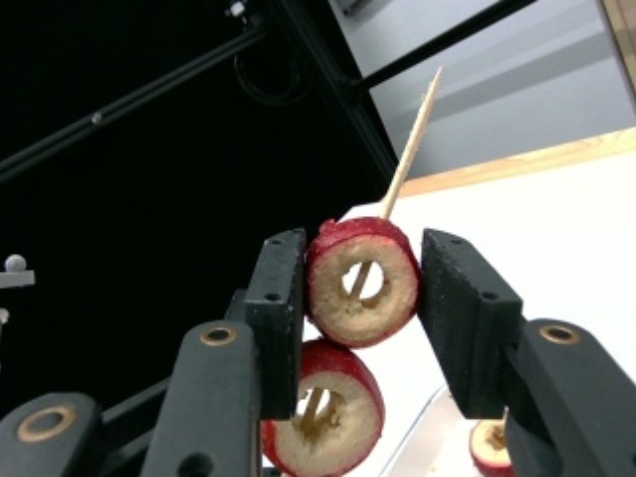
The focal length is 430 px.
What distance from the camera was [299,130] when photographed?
4.936ft

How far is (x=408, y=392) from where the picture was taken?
25.9 cm

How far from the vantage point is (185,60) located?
4.264 feet

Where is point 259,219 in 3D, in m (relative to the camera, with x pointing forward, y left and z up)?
(1.410, 0.190, 0.061)

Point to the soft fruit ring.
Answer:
[364,281]

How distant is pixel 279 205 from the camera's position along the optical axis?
145.1 centimetres

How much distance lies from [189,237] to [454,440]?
116.9 centimetres

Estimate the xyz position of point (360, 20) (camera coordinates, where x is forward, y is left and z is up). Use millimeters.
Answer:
(1619, -162, 821)

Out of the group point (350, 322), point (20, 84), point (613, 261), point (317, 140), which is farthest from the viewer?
point (317, 140)

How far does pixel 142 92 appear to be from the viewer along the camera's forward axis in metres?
1.20

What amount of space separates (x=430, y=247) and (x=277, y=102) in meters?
1.44

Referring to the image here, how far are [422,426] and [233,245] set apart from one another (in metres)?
1.19

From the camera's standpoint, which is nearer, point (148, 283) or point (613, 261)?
point (613, 261)

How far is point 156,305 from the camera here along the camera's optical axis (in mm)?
1225

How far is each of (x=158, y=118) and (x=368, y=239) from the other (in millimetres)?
1283

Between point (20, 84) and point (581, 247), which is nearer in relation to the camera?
point (581, 247)

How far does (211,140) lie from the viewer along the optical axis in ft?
4.37

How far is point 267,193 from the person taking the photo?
4.686 ft
